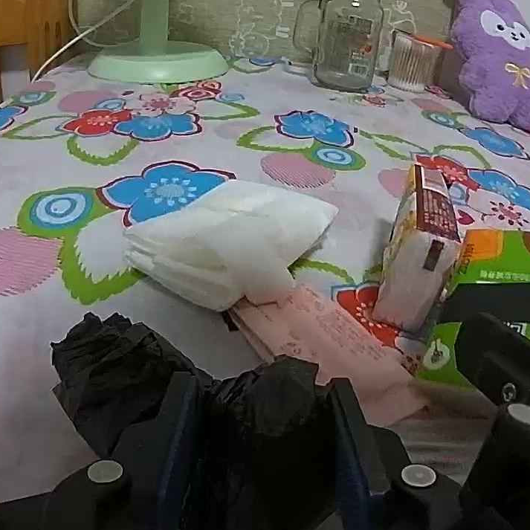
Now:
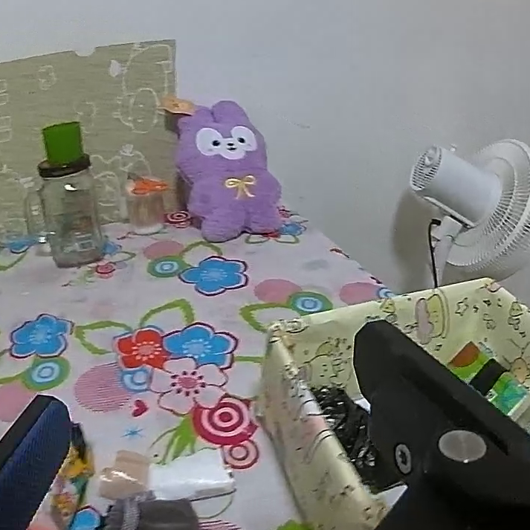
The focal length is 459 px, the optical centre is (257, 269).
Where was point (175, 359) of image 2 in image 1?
[486, 190]
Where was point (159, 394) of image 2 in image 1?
[481, 213]
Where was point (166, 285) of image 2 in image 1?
[448, 132]
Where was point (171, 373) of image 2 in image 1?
[488, 199]
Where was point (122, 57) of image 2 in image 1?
out of view
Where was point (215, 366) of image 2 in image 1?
[529, 210]
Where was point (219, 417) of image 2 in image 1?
out of view
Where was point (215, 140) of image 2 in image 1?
[499, 25]
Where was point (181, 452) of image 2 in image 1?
hidden
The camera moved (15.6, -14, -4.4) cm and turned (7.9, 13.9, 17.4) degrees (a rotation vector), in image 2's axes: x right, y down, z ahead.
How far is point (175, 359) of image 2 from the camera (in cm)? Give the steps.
Same point in image 1: (486, 190)
Lens distortion: too large to triangulate
Depth ≈ 41.9 cm
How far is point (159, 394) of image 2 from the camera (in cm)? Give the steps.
Same point in image 1: (481, 213)
Lens distortion: too large to triangulate
Depth ≈ 37.9 cm
